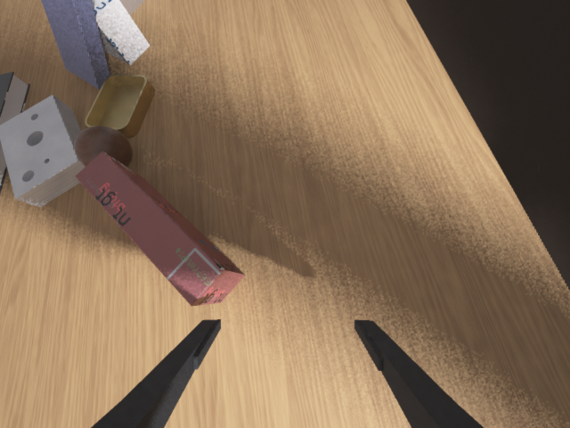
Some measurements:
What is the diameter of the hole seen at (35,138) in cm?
1.6 centimeters
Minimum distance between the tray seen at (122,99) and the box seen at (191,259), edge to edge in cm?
5.0 centimeters
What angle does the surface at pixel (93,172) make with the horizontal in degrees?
0°
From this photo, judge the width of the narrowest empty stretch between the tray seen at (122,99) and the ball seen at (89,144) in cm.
0.7 centimeters
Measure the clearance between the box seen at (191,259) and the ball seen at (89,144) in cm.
1.1 centimeters
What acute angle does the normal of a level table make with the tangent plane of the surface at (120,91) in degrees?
88°
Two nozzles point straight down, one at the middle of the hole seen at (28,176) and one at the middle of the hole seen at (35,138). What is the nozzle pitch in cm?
3.9 centimeters
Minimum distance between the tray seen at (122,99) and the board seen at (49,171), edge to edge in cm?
1.4 centimeters
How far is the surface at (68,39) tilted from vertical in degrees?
34°
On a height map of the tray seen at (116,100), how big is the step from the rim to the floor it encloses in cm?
1.2 centimeters
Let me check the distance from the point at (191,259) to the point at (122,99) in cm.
21.2 centimeters
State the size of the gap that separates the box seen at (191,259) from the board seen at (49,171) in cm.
4.4 centimeters
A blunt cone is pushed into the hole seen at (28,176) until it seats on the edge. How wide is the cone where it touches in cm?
1.1 centimeters
